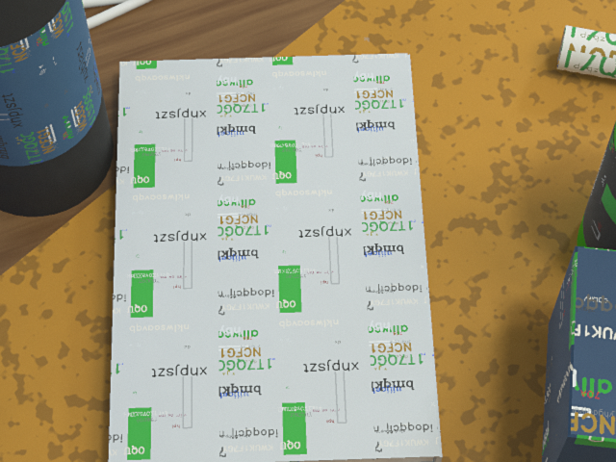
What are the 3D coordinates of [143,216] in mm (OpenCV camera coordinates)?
(-63, -6, 575)

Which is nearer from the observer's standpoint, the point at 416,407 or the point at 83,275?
the point at 416,407

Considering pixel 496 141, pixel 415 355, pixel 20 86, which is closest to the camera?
pixel 20 86

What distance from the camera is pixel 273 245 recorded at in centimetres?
56.9

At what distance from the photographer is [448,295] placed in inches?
22.55

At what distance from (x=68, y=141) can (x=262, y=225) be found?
0.080 metres

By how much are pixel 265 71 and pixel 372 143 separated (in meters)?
0.055

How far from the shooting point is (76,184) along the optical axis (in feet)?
1.901

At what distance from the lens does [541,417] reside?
55.0 cm

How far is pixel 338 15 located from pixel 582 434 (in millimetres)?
235

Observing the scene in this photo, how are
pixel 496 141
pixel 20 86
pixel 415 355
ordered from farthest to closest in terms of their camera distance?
pixel 496 141, pixel 415 355, pixel 20 86

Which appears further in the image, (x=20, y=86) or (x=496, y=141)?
(x=496, y=141)

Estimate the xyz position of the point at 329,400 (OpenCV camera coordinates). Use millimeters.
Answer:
(8, 62, 540)

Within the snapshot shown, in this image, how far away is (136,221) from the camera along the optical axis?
574 millimetres

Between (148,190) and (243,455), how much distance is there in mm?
115

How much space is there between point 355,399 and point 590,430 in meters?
0.096

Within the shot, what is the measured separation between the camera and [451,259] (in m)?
0.580

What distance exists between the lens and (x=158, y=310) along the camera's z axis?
0.556m

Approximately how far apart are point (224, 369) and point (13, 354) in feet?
0.269

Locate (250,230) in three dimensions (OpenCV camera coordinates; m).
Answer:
(-0.022, 0.000, 0.572)

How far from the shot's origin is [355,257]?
56.7 centimetres

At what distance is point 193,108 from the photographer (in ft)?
1.962
